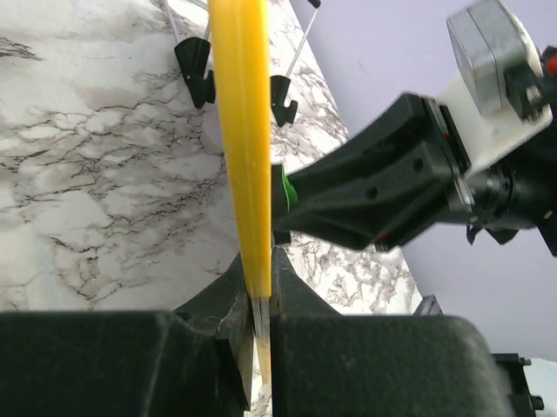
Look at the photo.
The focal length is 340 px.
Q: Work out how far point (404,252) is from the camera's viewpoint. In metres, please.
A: 0.697 metres
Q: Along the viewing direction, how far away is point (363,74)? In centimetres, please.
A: 68.9 centimetres
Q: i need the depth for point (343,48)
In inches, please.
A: 27.6 inches
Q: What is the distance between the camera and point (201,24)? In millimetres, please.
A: 417 millimetres
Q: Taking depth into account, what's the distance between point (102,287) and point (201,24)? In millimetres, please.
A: 347 millimetres
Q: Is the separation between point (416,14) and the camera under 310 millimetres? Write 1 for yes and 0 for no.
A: 0
